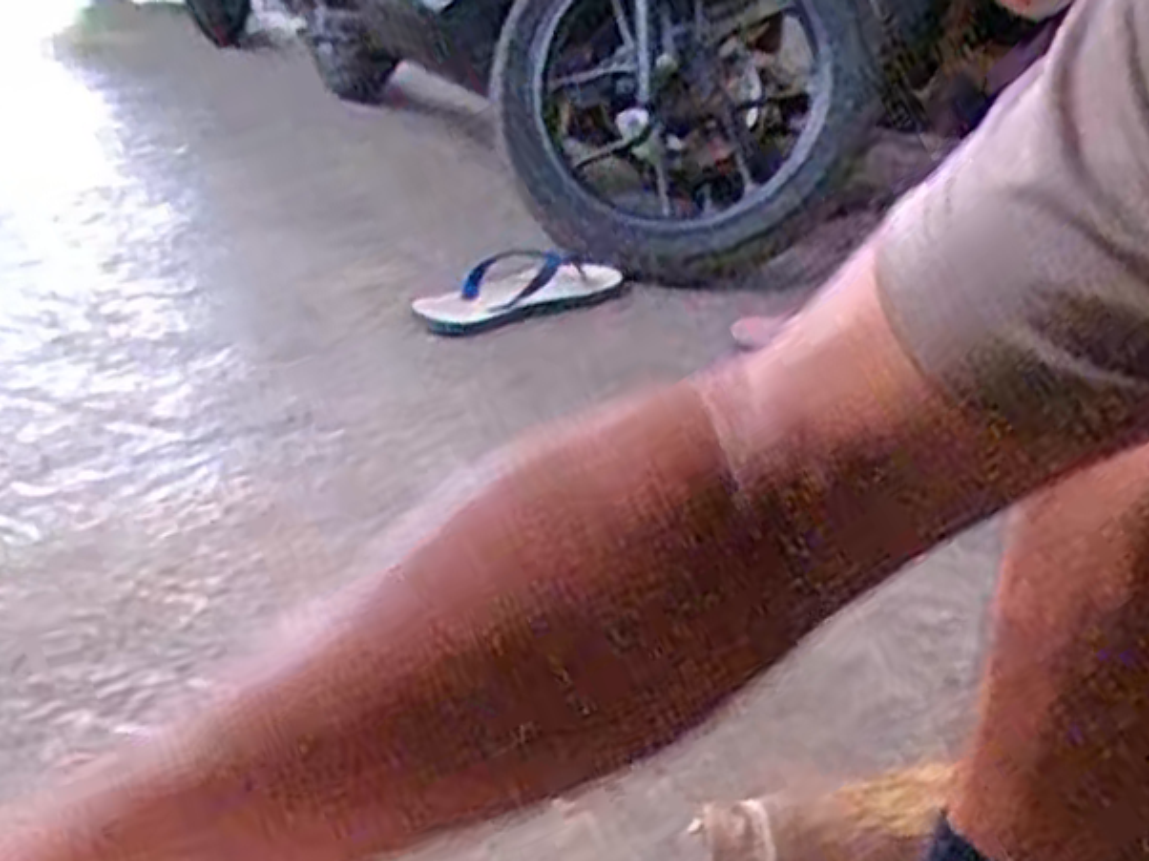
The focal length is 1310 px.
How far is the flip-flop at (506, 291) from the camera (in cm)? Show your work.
Edges: (415, 317), (614, 267)
Real size ≈ 23.5 cm
Size in the image = sqrt((614 - 415)^2 + (317 - 267)^2) = 205 px
Depth = focal length * real size / size in the image = 1310 * 23.5 / 205 = 150.2 cm
